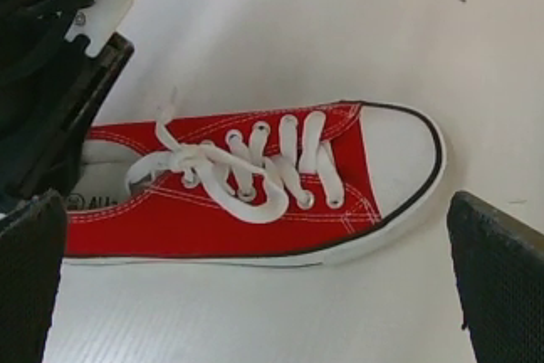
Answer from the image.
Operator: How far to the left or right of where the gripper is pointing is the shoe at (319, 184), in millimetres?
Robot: right: 34 mm
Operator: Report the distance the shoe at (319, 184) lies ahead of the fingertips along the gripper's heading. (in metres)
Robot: roughly 0.121 m
